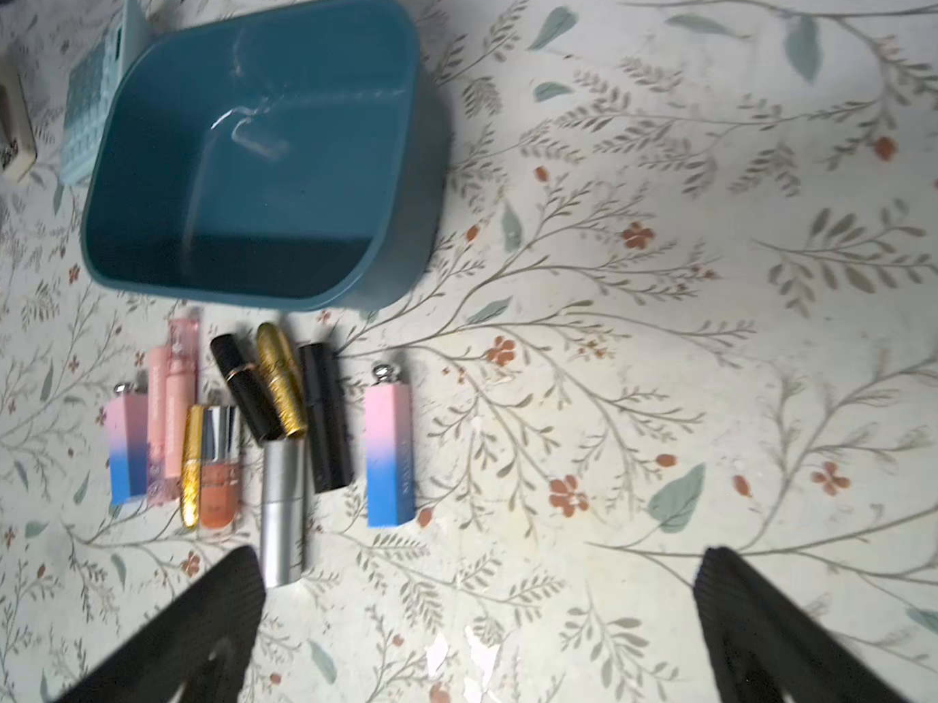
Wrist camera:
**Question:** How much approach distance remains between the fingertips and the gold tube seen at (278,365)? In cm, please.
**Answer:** ~18.0 centimetres

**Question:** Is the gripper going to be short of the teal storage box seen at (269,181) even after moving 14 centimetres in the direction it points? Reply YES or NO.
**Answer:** YES

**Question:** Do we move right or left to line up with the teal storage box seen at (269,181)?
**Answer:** left

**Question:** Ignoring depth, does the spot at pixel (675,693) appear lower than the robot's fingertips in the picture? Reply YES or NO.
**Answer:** YES

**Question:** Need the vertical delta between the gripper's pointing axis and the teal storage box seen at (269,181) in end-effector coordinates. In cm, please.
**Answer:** up by 2.0 centimetres

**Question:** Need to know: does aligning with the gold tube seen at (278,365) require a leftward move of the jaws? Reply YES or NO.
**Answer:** YES

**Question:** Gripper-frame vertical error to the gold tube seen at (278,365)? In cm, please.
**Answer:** down by 6.8 centimetres

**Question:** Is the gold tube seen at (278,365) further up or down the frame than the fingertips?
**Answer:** up

